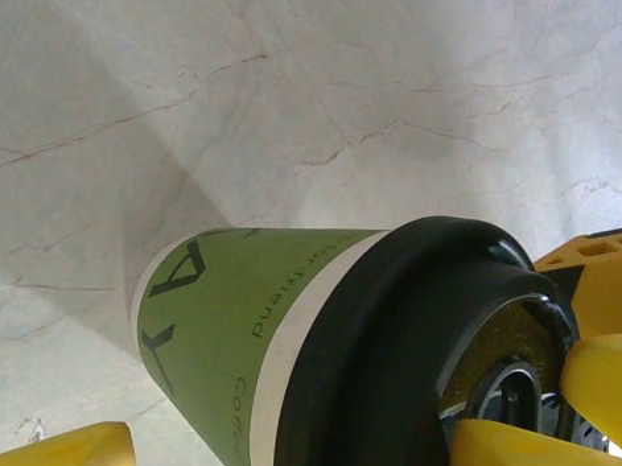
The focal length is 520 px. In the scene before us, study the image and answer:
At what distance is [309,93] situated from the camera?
0.725 feet

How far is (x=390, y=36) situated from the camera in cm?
24.8

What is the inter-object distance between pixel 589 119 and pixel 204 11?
31.7 cm

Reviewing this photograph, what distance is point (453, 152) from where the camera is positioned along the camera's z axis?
0.290 meters

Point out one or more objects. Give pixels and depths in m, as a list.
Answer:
- takeout coffee (230, 333): 0.115 m

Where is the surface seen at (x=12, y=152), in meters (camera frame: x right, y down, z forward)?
(-0.089, -0.024, 0.151)

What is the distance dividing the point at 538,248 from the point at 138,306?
288mm

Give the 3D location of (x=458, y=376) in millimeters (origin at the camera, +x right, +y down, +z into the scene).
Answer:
(26, 26, 92)

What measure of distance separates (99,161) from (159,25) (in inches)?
2.01

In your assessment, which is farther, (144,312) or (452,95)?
(452,95)

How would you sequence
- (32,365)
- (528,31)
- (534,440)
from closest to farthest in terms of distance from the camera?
(534,440), (32,365), (528,31)

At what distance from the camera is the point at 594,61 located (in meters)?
0.385

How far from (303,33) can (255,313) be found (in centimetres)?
14.4

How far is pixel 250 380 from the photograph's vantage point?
10.2 cm

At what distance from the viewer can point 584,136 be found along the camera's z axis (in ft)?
1.277

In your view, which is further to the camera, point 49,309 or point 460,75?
point 460,75

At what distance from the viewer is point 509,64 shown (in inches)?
12.40

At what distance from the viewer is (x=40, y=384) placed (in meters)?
0.163
